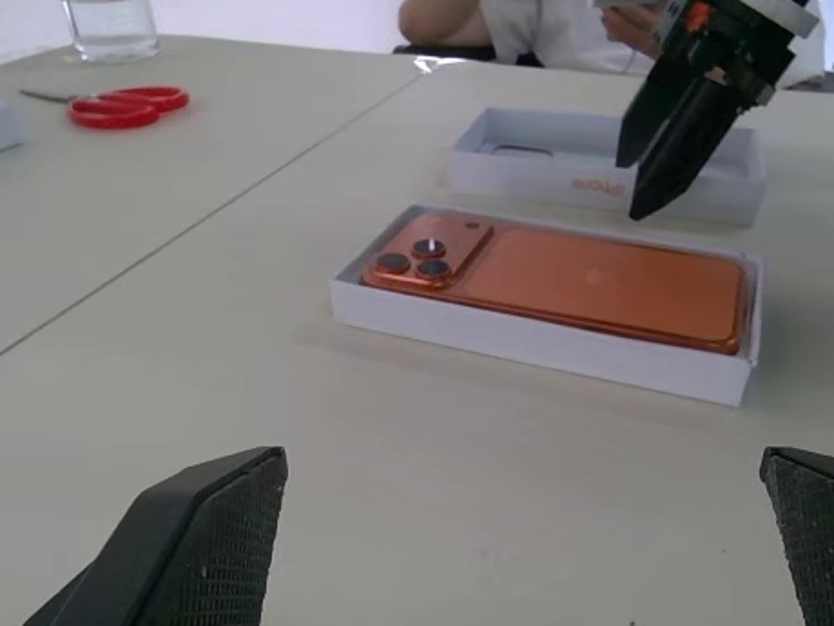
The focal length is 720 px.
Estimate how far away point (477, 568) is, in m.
0.205
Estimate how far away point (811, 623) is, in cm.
9.1
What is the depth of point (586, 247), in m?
0.327
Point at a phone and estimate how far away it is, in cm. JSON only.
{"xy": [601, 285], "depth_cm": 30.0}
